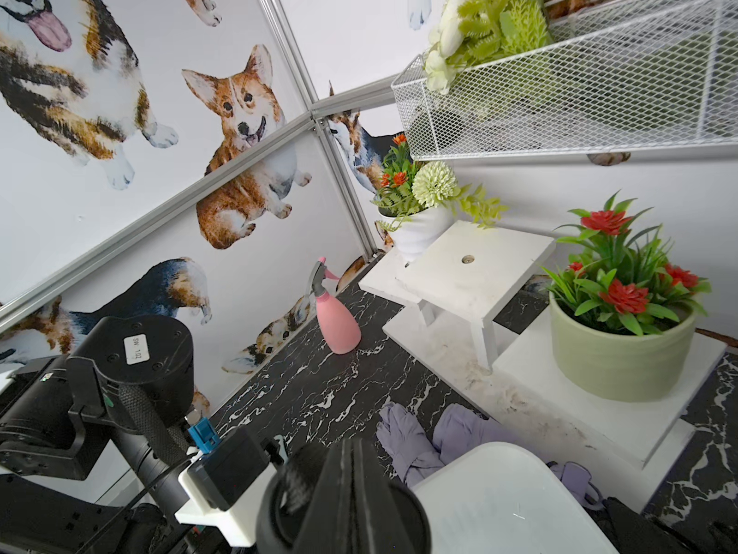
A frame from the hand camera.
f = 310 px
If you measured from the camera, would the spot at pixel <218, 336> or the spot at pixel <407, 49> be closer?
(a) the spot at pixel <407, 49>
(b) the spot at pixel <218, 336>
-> (a) the spot at pixel <407, 49>
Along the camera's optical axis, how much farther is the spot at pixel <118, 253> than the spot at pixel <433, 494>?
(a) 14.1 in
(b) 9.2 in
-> (b) 9.2 in
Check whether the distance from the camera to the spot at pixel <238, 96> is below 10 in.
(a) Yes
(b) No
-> (b) No
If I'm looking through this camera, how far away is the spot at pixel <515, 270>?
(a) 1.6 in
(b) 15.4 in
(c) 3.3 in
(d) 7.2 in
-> (b) 15.4 in
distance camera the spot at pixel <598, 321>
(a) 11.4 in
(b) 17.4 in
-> (a) 11.4 in
